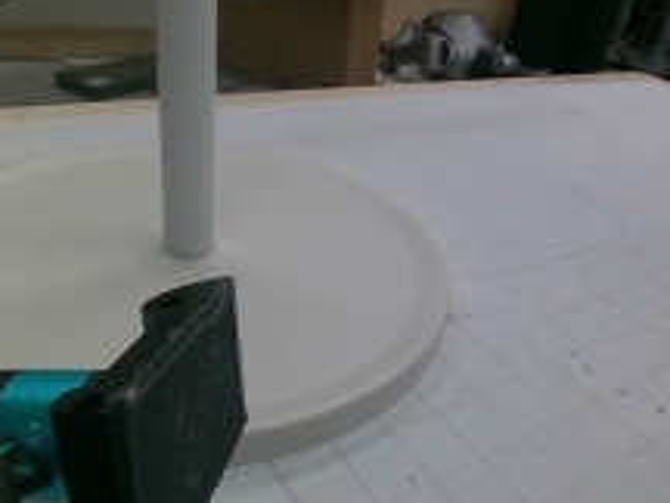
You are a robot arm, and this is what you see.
I'm trying to tell which is farther from the camera, the spot at pixel (227, 69) or the spot at pixel (156, 7). spot at pixel (227, 69)
The spot at pixel (364, 448) vs the spot at pixel (138, 489): is the first one farther from the camera? Yes
Identify whichever of the spot at pixel (361, 467) and the spot at pixel (48, 308) lies farther from the camera. spot at pixel (48, 308)
